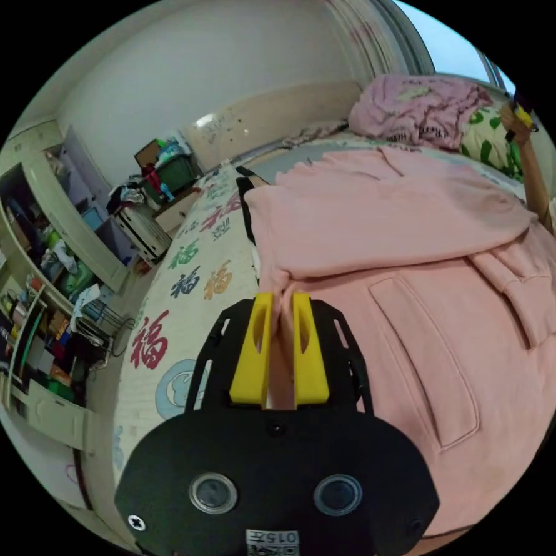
- Which is the more distant of the surface at (217, 140) and the surface at (360, 175)? Return JSON.
- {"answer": "surface at (217, 140)"}
- How far away from the viewer does the surface at (410, 295) sit? Use m. Return JSON.
- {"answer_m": 0.16}
- The surface at (131, 277) vs the surface at (188, 152): is the first one nearer the camera? Return JSON.
- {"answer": false}
- How far is the surface at (175, 198) from where the picture was taken? Use m. Return JSON.
- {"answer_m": 1.57}
